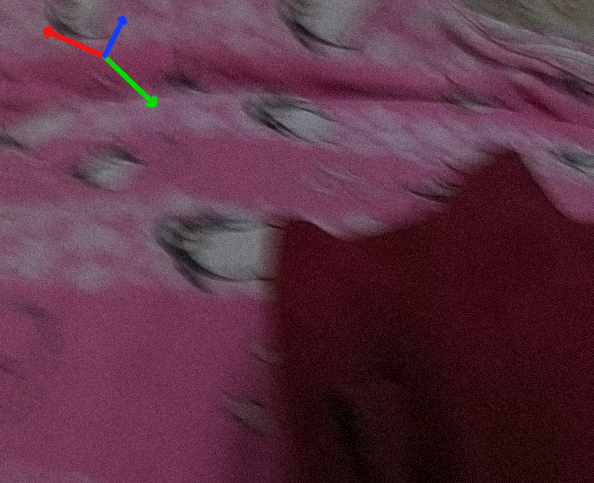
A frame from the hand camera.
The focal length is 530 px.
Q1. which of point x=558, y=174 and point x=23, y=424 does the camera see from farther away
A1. Point x=558, y=174

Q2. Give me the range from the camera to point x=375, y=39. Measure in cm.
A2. 33.7 centimeters

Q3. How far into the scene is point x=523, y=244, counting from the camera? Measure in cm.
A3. 15.3 centimeters

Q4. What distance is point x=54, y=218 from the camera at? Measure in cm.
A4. 23.4 centimeters

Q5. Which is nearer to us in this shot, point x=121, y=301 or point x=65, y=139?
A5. Point x=121, y=301

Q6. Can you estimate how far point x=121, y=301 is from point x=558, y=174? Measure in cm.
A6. 24.0 centimeters

